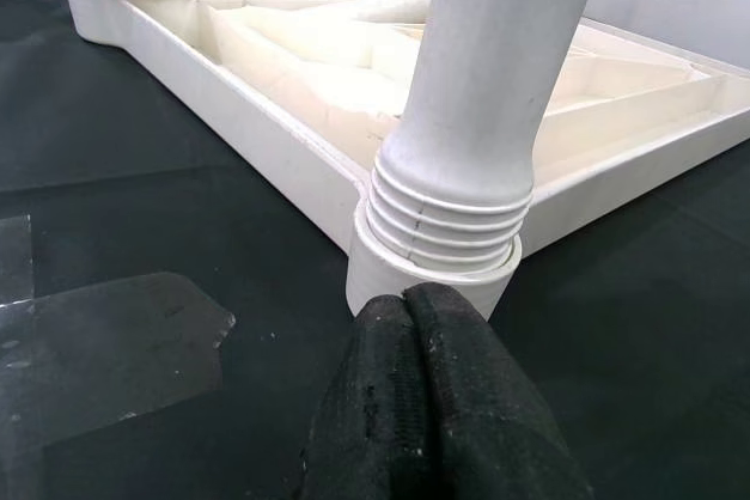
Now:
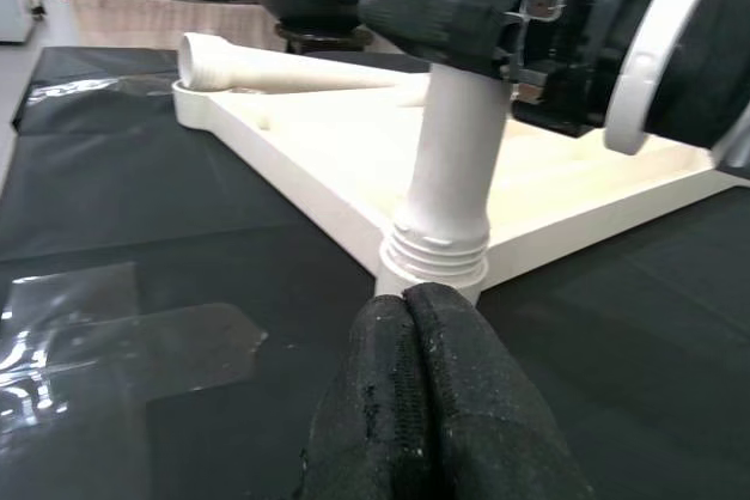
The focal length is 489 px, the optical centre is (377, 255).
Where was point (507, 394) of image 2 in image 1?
on the gripper
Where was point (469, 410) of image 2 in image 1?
on the gripper
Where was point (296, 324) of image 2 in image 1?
[276, 301]
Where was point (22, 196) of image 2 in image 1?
out of view
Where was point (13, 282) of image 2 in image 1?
out of view
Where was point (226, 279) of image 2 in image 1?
[172, 237]
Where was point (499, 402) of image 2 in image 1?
on the gripper
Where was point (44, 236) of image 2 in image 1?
out of view
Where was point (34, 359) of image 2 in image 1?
out of view
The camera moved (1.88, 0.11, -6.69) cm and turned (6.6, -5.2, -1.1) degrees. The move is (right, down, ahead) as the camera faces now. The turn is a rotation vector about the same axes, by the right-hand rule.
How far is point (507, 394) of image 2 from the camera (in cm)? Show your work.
Match in image 1: it moves with the camera, so can't triangulate
Depth by eye ≈ 6.4 cm
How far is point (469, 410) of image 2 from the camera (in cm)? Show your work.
Match in image 1: it moves with the camera, so can't triangulate
Depth by eye ≈ 6.2 cm
